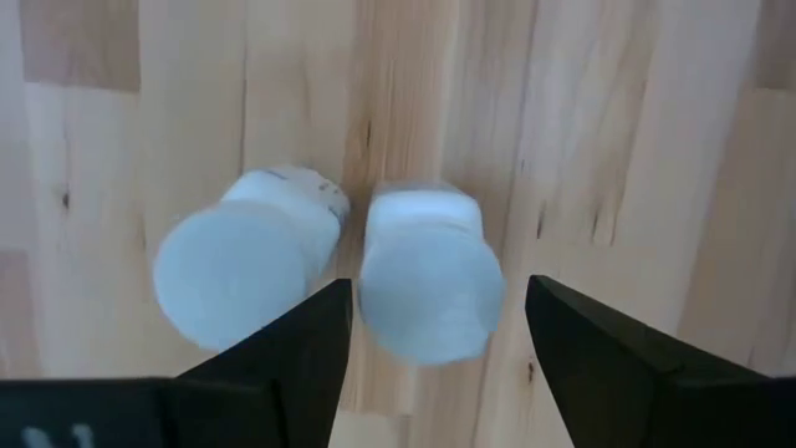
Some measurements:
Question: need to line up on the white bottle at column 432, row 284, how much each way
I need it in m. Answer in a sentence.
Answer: The planar move that aligns the end effector with the white bottle at column 432, row 284 is 0.003 metres left and 0.005 metres up.

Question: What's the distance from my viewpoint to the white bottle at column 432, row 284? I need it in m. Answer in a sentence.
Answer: Looking through the camera, the white bottle at column 432, row 284 is about 0.106 metres away.

